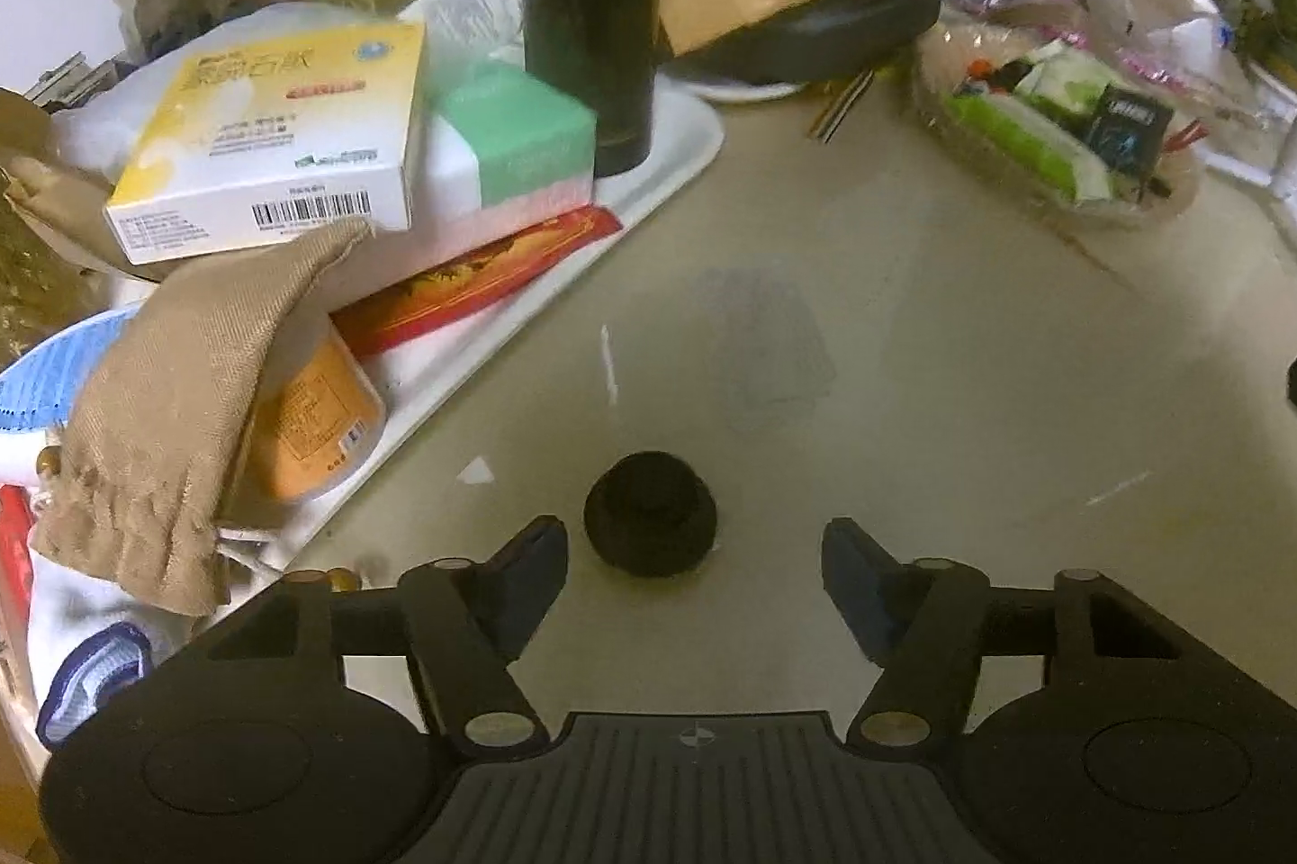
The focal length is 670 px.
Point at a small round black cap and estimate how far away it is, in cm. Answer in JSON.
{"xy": [652, 515], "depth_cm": 19.2}
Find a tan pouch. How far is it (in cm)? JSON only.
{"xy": [179, 398], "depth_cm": 14.0}
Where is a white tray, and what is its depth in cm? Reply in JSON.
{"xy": [674, 174], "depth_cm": 30.4}
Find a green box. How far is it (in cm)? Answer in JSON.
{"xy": [513, 137], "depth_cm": 24.6}
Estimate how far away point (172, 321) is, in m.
0.150
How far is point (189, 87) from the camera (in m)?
0.187
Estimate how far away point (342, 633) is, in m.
0.082
